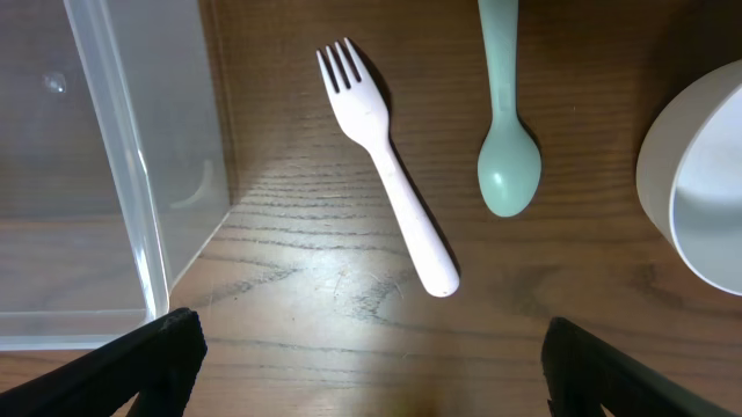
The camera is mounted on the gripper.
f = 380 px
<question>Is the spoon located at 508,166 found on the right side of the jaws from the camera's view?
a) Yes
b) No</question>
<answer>a</answer>
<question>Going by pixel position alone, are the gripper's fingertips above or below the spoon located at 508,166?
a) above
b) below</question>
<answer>b</answer>
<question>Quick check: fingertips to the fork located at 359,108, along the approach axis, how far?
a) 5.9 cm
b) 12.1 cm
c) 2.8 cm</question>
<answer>b</answer>
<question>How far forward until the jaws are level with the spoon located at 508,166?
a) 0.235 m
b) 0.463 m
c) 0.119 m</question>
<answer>c</answer>
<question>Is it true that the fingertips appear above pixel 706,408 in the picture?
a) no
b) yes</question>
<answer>b</answer>
